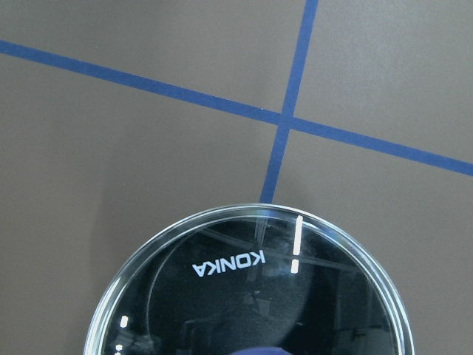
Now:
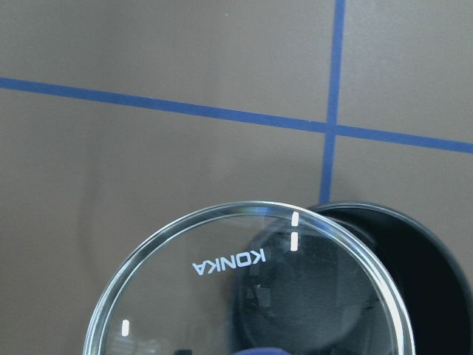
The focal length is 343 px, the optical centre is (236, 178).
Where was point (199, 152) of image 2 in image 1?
[128, 130]
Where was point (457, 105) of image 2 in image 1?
[434, 110]
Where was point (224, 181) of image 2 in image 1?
[153, 167]
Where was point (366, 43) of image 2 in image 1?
[338, 26]
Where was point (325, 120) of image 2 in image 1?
[280, 111]
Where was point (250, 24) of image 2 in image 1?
out of view
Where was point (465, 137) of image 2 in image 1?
[439, 149]
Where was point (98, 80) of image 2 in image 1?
[22, 33]
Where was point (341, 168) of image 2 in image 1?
[292, 167]
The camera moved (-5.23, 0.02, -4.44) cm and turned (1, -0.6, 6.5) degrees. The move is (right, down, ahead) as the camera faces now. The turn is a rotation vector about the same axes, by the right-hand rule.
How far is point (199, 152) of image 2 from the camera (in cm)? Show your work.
Same point in image 1: (128, 130)
Lens distortion: small
Without the rotation = (128, 130) rotated by (-1, 0.6, -6.5) degrees = (128, 148)
Disparity in x = 128 - 199 = -71 px
Pixels from centre = 128 - 236 = -108 px
Depth = (focal length * move right - pixels from centre * move ahead) / disparity = (343 * (-5.23) - (-108) * (-4.44)) / (-71) = (-1793.89 - 479.52) / (-71) = -2273.41 / (-71) = 32.0 cm
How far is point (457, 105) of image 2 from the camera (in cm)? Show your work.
Same point in image 1: (434, 110)
Lens distortion: small
Without the rotation = (434, 110) rotated by (-1, 0.6, -6.5) degrees = (429, 94)
Disparity in x = 429 - 457 = -28 px
Pixels from centre = 429 - 236 = 193 px
Depth = (focal length * move right - pixels from centre * move ahead) / disparity = (343 * (-5.23) - 193 * (-4.44)) / (-28) = (-1793.89 - (-856.92)) / (-28) = -936.97 / (-28) = 33.5 cm
